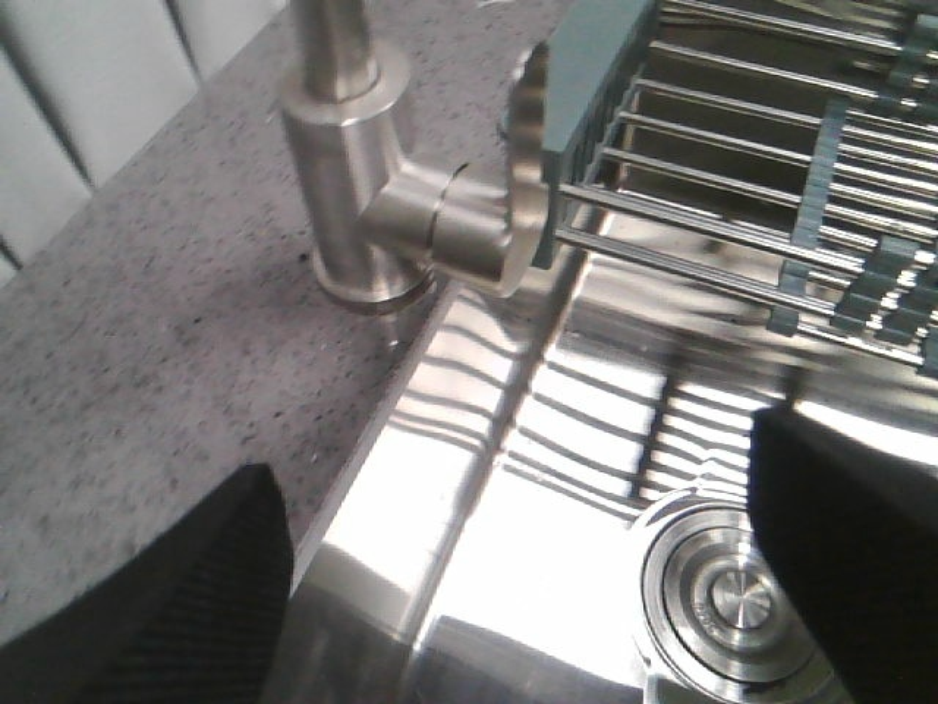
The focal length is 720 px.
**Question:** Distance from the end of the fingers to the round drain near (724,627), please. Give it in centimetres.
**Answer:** 39.2

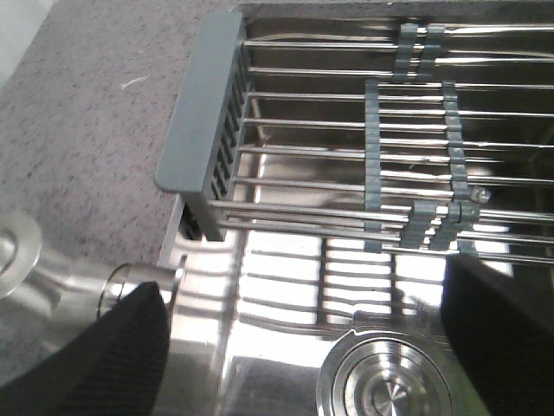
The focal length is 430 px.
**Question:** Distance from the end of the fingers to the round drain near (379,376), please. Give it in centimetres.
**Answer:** 32.2

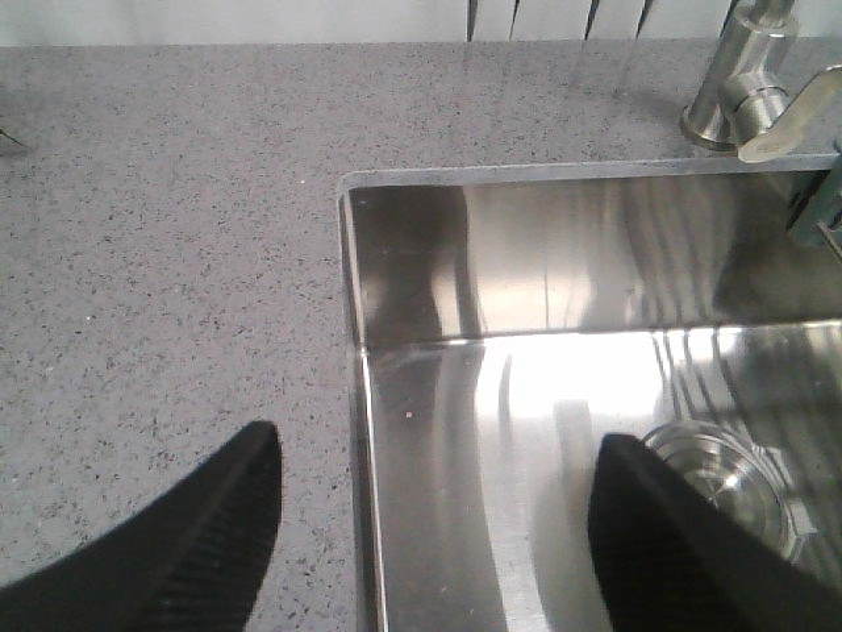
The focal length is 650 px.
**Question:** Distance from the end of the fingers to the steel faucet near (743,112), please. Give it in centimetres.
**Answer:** 41.4

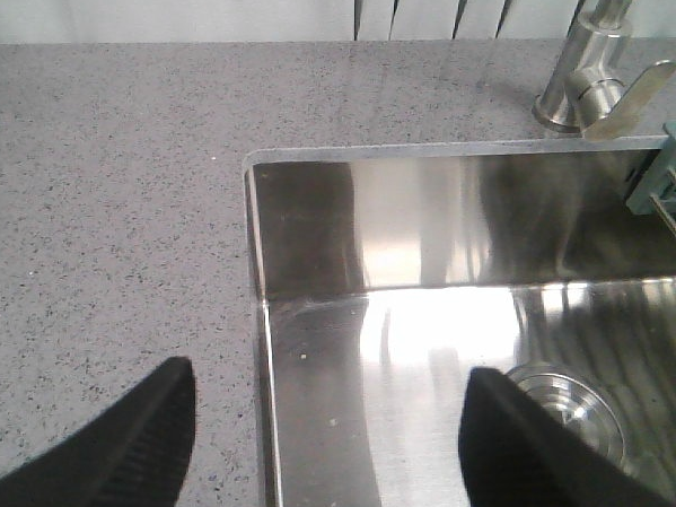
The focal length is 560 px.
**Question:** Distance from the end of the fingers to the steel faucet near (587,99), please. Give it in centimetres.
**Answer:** 41.5

